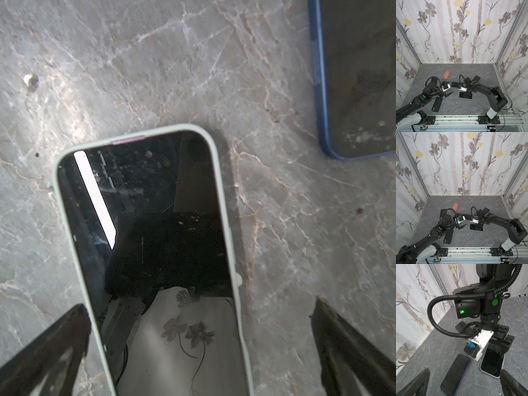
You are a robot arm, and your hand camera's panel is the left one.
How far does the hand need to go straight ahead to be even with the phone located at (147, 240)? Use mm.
24
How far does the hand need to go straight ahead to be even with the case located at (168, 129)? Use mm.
36
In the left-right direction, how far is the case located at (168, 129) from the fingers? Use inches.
0.4 to the left
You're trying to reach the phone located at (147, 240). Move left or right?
left
